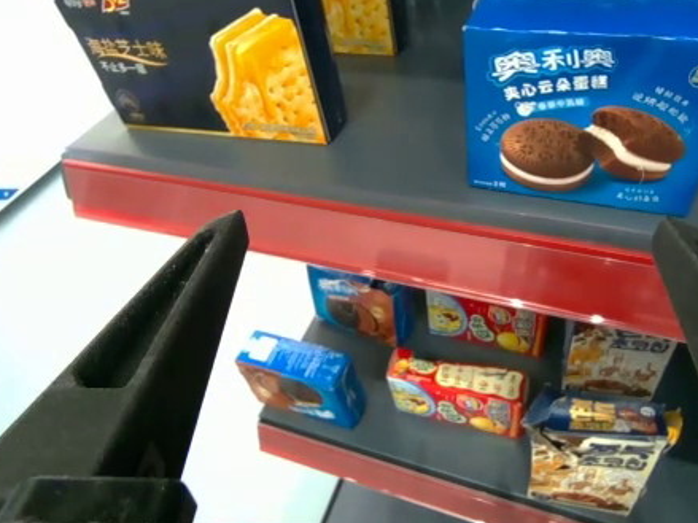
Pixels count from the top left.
[request] So how far away from us is the spot at (434, 280) in this picture? Report lengths in millimetres. Number only.
[reply] 298
[request] Which is farther from the spot the photo was taken from, the spot at (172, 61) or the spot at (32, 471)?
[reply] spot at (172, 61)
[request] Let me know the depth of the spot at (646, 218). Report lengths in millimetres. Number only.
[reply] 244
[request] Tell me the distance from the camera to the spot at (533, 123). Report lengths in millimetres. Number only.
[reply] 239
[request] Which sits in front relative to the camera, the spot at (3, 382) or the spot at (501, 215)?
[reply] spot at (501, 215)
[request] distance the spot at (434, 280) and the spot at (533, 123)
Report lengths in millimetres. Number only.
[reply] 104
